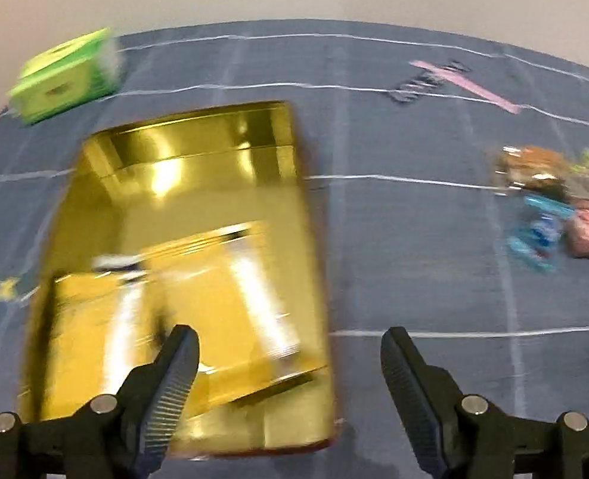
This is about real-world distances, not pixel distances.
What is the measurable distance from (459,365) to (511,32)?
0.482 m

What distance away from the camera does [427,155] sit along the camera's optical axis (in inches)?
11.62

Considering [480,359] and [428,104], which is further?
[428,104]

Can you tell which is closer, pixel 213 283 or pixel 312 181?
pixel 213 283

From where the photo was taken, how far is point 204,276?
0.195 meters

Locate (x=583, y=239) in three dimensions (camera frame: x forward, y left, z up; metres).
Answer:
(0.219, -0.224, -0.001)

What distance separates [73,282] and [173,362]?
0.163 meters

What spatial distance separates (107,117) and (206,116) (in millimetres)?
163

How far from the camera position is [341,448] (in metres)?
0.179

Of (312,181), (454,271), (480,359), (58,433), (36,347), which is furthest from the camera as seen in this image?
(312,181)

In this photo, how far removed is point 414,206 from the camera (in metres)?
0.267

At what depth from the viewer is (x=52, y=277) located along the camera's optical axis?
0.202 meters

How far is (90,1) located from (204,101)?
0.342 metres

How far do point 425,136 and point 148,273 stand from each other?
0.844ft

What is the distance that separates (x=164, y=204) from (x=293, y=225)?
0.105 metres

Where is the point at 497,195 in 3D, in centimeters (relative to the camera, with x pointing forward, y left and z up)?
(26.9, -16.8, 3.5)

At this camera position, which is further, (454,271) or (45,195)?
(45,195)

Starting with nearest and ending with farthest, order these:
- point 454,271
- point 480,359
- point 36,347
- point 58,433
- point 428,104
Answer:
point 58,433 < point 36,347 < point 480,359 < point 454,271 < point 428,104

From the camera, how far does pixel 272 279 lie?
0.636 ft

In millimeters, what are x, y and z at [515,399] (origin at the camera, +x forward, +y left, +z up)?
(183, -138, -101)

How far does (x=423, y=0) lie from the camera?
401 millimetres

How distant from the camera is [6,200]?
297mm

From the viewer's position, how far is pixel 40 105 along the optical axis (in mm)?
349
